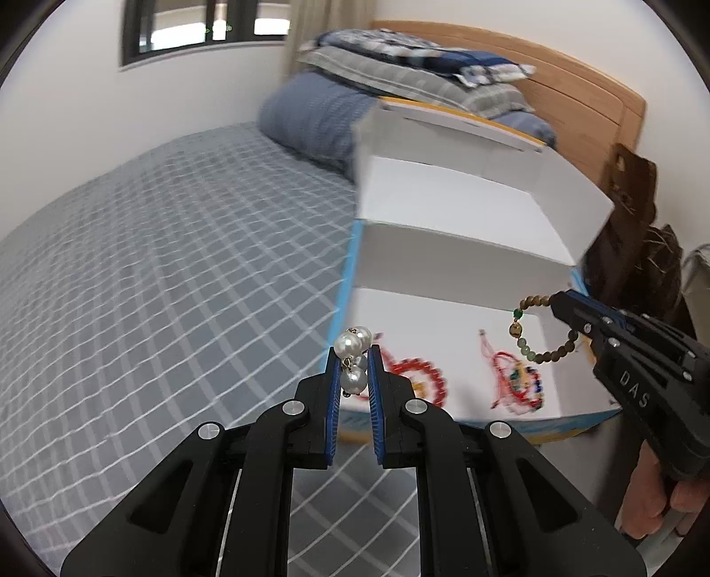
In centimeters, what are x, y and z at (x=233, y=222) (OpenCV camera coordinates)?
(-25.4, -14.7, 52.8)

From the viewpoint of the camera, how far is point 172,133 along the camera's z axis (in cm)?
74.5

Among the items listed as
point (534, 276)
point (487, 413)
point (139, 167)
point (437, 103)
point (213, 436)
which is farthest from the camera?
point (139, 167)

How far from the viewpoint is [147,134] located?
66.8cm

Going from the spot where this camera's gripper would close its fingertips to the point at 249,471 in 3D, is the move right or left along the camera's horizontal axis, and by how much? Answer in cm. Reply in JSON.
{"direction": "left", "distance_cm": 2.4}

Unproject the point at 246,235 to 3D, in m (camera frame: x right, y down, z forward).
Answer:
(-0.208, -0.111, 0.498)

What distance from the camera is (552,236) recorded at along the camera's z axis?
1.153 ft

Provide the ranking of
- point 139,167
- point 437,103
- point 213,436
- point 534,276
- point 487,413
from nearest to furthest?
point 213,436
point 487,413
point 534,276
point 437,103
point 139,167

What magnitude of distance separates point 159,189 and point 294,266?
1.854 ft

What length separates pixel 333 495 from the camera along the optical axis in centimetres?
20.8

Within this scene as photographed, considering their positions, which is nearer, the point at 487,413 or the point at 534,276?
the point at 487,413

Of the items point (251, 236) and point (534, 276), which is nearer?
point (534, 276)

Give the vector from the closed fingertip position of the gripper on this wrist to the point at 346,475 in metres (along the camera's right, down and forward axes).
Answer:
(-0.006, 0.145, 0.094)

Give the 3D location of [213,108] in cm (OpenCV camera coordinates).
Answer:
(-55.4, -73.0, 79.9)

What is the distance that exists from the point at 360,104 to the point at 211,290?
56.7 centimetres

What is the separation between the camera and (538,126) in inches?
17.65

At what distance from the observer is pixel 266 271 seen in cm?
42.0

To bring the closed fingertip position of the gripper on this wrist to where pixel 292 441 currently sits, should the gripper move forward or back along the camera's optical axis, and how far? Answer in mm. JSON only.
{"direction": "back", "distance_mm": 64}

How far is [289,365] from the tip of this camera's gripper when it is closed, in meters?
0.20

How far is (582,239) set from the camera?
29.5 cm

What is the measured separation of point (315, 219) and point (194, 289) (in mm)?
278

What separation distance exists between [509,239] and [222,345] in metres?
0.40

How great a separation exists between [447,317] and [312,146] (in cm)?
62.8

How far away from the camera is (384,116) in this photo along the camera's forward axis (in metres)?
0.41

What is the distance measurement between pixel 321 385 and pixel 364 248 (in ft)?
0.91

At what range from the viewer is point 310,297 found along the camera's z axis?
0.38 m

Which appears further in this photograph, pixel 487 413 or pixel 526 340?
pixel 526 340
